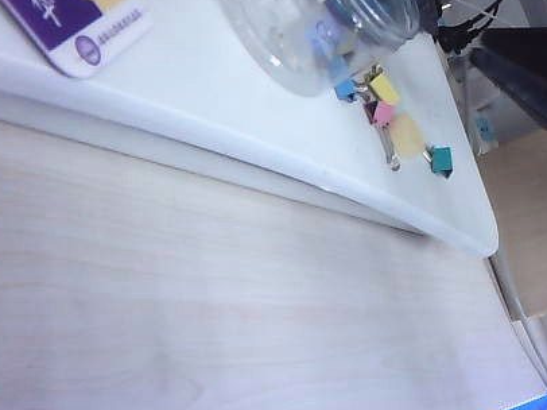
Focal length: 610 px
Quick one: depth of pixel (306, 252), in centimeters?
Around 39.4 cm.
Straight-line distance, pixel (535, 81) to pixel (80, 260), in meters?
roughly 0.293 m
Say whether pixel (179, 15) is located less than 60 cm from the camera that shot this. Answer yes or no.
yes
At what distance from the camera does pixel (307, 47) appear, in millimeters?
It's 321 mm away.
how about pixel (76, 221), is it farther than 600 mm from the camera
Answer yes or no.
no
